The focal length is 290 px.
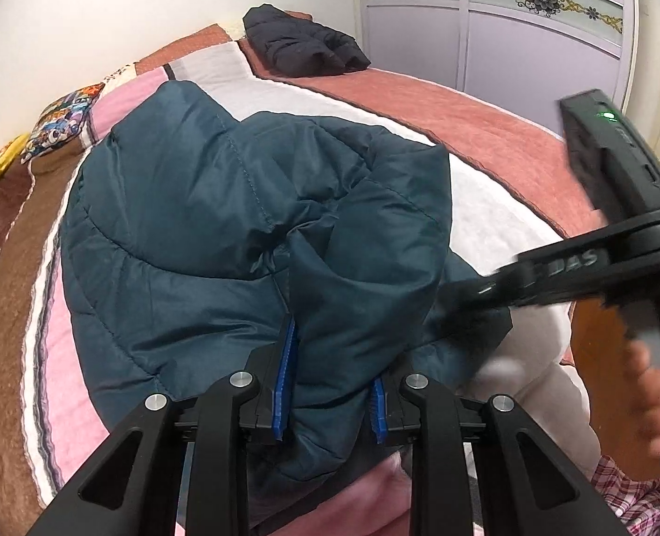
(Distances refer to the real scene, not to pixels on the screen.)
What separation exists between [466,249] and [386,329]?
0.253 m

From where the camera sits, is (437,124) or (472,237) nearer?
(472,237)

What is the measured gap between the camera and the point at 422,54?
124.9 cm

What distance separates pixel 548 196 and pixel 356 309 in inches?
16.56

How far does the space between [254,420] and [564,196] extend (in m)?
0.493

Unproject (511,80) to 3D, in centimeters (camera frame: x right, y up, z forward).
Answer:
(84.9, 86.0, 93.9)

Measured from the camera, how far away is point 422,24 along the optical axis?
111.0 centimetres

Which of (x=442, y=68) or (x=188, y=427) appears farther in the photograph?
(x=442, y=68)

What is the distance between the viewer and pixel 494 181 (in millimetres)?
366

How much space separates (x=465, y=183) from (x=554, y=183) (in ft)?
0.581

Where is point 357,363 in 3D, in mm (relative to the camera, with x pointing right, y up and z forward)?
(9, -29, 85)

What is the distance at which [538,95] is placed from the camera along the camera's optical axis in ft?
2.877

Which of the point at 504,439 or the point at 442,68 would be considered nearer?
the point at 504,439

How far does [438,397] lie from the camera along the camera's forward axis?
7.1 cm

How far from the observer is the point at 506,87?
0.989 m

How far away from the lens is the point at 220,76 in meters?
0.915

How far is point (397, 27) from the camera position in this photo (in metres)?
1.243

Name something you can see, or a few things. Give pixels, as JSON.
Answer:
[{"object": "teal jacket", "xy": [220, 213]}]
